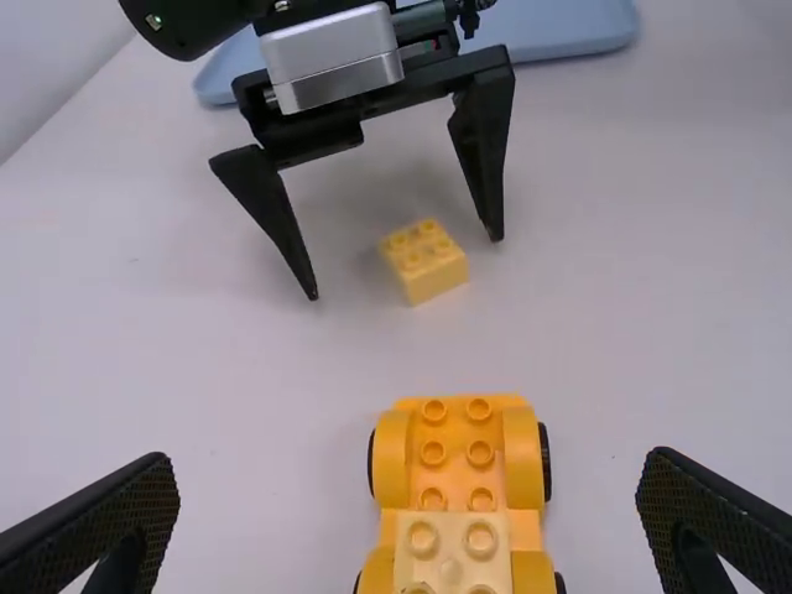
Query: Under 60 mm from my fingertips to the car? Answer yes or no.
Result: no
